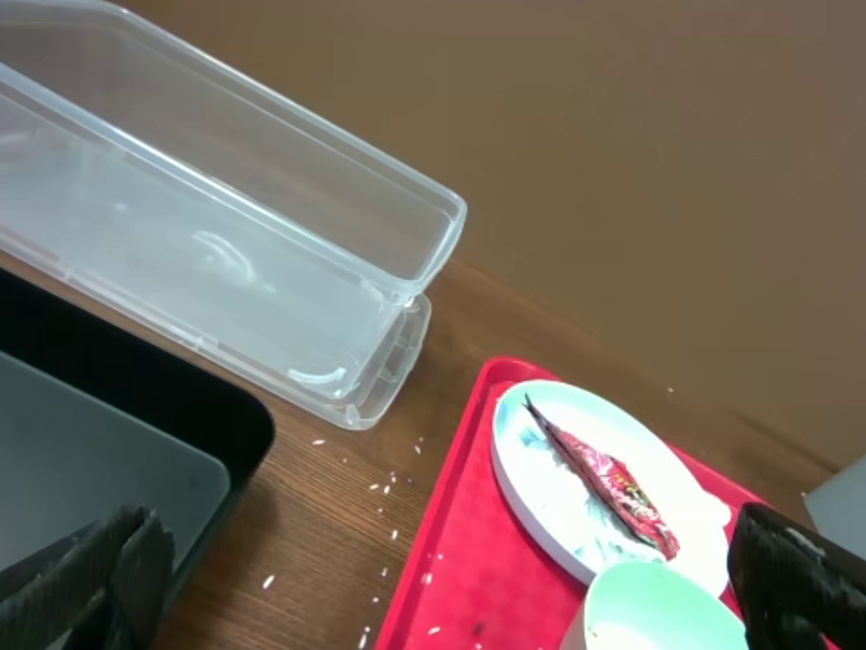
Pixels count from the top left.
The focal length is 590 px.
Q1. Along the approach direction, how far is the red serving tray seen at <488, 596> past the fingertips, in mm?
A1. 137 millimeters.

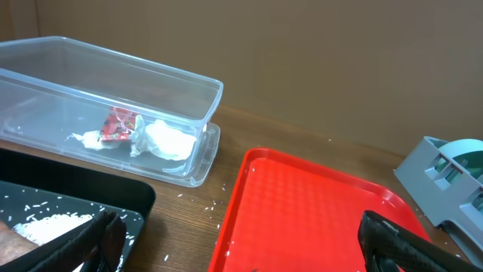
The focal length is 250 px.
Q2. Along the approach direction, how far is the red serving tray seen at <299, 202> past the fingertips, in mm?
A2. 224 millimeters.

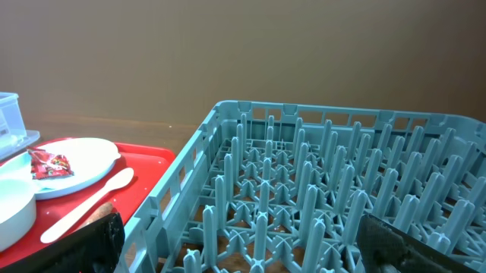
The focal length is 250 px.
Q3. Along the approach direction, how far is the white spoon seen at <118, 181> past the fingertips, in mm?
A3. 263 millimeters.

